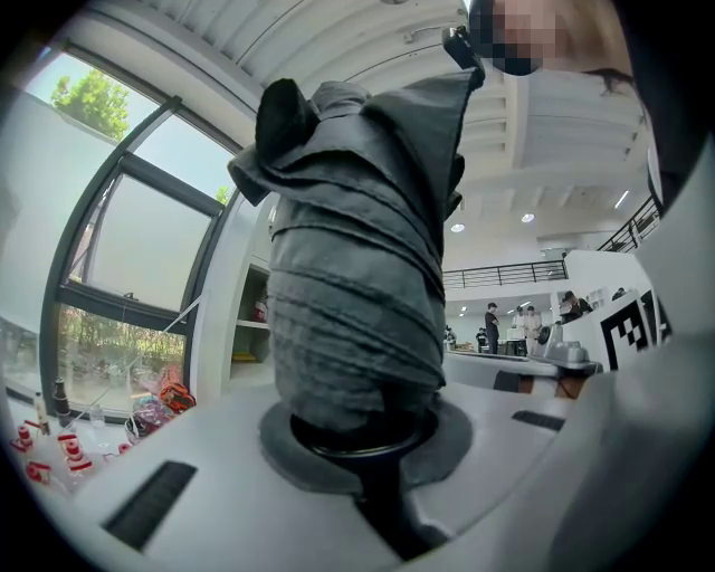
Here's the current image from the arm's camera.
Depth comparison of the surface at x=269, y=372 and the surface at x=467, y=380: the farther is the surface at x=269, y=372.
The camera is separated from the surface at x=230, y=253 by 0.658 m.
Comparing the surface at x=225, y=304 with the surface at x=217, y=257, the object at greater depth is the surface at x=217, y=257.
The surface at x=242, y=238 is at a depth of 0.610 m.
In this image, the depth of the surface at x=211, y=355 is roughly 0.518 m.
